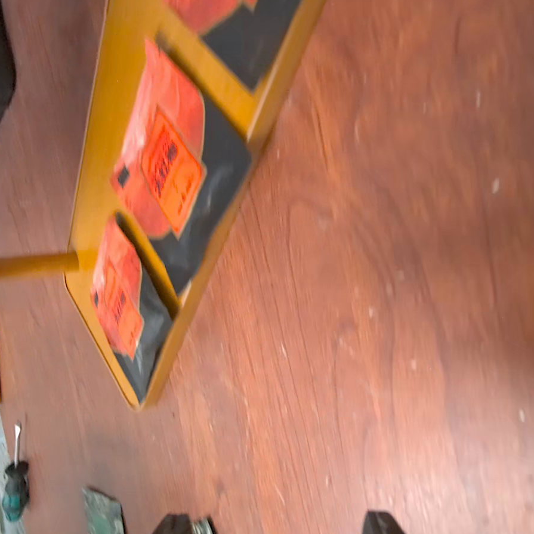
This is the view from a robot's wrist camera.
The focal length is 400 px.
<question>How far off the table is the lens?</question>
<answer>132 mm</answer>
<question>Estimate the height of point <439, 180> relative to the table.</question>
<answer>0 mm</answer>
